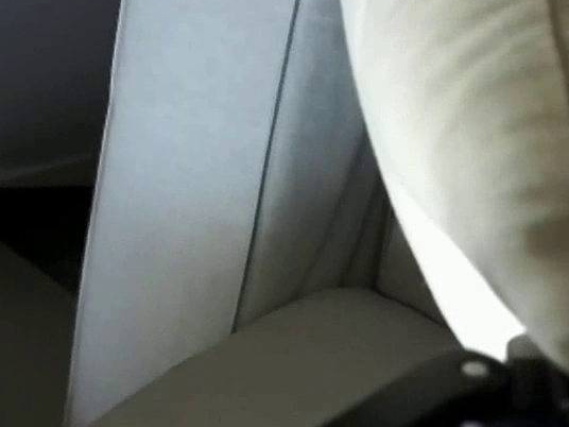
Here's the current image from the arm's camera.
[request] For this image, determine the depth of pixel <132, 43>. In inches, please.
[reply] 28.1 in
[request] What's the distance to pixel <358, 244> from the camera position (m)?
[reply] 0.657 m
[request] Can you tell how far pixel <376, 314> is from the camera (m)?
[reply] 0.604 m
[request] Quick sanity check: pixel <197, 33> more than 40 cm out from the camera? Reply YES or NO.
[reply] YES
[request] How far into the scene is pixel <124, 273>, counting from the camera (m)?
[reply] 0.741 m
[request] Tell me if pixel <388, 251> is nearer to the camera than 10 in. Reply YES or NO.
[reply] NO
